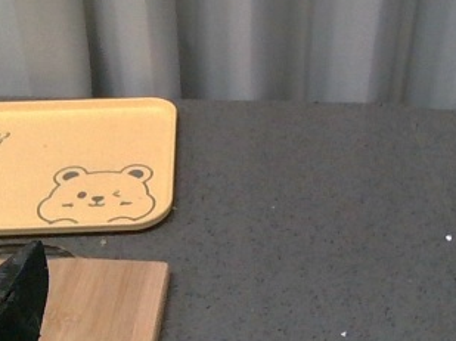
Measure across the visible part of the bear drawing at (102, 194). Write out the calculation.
Actual span ~ 10.0 cm
Opposite edges: (44, 197), (149, 193)
Apparent span = sqrt((149 - 44)**2 + (197 - 193)**2) = 105 px
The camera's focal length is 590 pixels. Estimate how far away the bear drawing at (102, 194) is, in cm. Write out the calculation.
Distance from the camera = focal length * actual span / apparent span = 590 * 10.0 / 105 = 56.2 cm
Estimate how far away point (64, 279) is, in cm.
43.8
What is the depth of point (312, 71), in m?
0.73
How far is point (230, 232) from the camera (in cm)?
51.2
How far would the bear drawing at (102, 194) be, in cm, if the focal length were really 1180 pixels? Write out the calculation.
Distance from the camera = focal length * actual span / apparent span = 1180 * 10.0 / 105 = 112.4 cm
